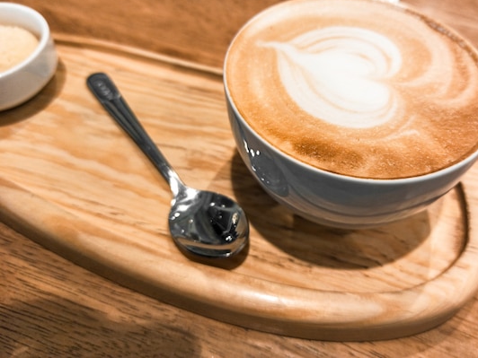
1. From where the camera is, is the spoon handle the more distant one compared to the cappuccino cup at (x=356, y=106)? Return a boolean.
true
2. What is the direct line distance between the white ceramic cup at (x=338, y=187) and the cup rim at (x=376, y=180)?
1.6 centimetres
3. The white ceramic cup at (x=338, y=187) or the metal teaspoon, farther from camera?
the metal teaspoon
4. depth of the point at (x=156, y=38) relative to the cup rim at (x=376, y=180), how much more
15.5 centimetres
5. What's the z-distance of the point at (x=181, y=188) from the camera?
33.1 centimetres
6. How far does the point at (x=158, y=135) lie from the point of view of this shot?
36.0 centimetres
